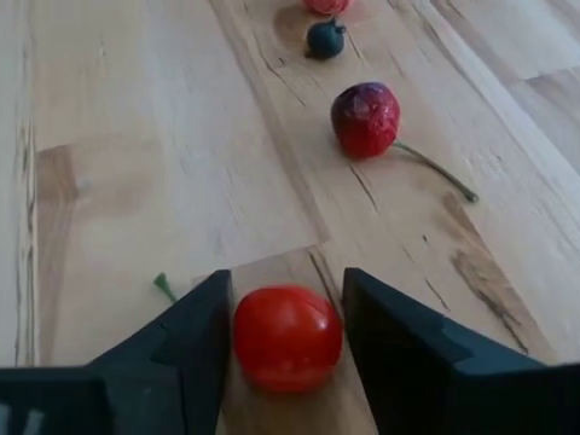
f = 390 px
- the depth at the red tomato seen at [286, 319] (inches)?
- 3.6in
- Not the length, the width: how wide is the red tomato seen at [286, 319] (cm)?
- 2.6cm
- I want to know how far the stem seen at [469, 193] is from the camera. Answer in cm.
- 12.7cm
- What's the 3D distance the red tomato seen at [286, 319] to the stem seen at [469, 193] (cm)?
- 7.8cm
